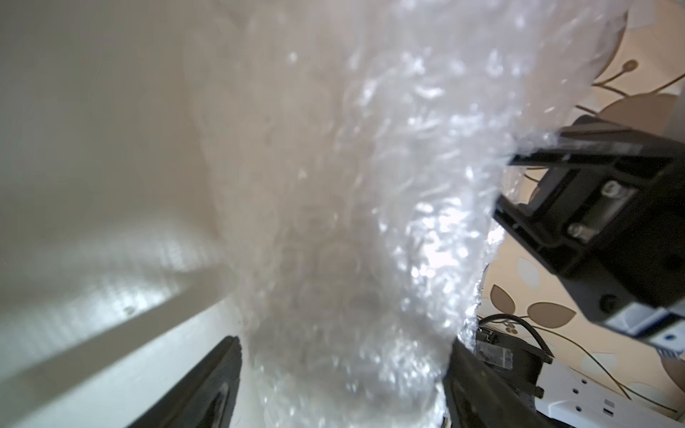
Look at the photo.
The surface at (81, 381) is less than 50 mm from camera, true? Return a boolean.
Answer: False
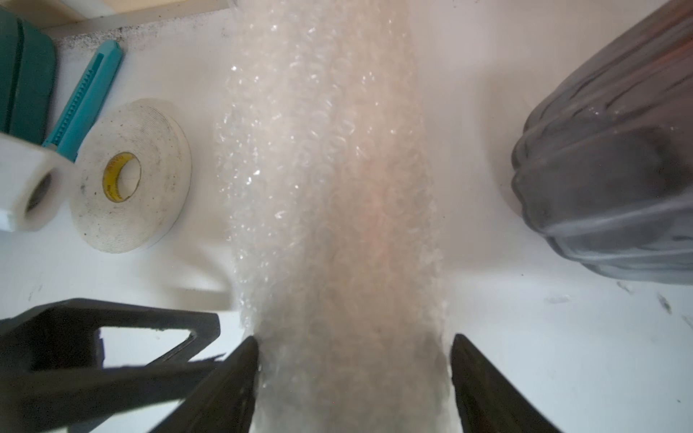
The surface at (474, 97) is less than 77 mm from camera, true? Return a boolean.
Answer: False
